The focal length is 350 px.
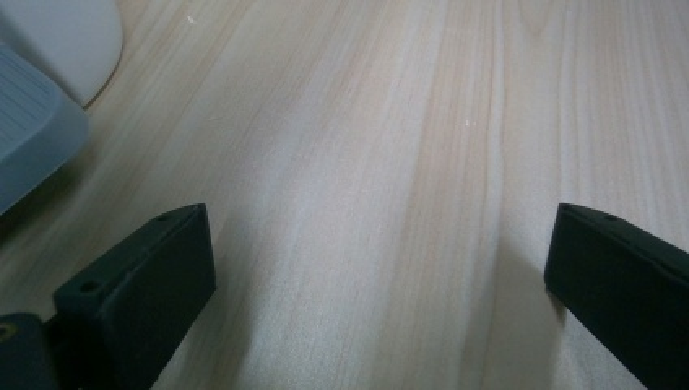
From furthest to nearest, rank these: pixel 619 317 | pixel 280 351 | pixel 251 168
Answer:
pixel 251 168 > pixel 280 351 > pixel 619 317

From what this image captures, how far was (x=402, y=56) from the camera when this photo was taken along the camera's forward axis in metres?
0.138

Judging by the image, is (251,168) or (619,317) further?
(251,168)

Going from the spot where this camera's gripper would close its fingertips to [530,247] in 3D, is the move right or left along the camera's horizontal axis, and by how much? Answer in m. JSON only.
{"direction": "right", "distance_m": 0.045}

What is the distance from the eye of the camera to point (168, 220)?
0.075m

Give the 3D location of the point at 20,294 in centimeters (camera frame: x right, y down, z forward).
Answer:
(-8.8, 2.7, 9.5)

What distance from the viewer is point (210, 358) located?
0.291ft

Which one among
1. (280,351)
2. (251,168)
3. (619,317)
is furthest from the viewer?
(251,168)

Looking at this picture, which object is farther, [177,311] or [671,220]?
[671,220]

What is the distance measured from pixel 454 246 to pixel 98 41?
134 millimetres

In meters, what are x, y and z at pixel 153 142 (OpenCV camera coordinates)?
(-0.064, -0.018, 0.118)

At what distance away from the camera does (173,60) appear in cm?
13.5

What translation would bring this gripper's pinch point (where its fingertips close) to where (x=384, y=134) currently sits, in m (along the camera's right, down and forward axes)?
(0.004, -0.028, 0.007)

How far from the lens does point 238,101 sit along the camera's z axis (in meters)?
0.127

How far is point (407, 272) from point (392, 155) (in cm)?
3.9

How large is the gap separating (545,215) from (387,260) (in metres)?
0.051

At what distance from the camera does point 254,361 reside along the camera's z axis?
8.9cm

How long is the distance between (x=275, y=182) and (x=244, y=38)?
6.9 cm

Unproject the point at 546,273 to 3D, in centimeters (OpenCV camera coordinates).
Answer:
(5.5, 2.1, 9.5)

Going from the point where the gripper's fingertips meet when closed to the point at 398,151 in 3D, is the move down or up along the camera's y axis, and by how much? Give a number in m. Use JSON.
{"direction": "up", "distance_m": 0.022}

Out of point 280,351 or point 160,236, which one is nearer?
point 160,236

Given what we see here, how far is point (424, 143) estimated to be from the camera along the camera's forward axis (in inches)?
4.69

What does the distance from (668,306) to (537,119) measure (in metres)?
0.082

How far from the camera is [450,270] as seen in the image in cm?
10.0

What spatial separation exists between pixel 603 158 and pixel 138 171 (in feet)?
0.503

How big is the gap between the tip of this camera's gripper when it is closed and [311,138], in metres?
0.034

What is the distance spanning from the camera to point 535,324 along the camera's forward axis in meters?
0.093
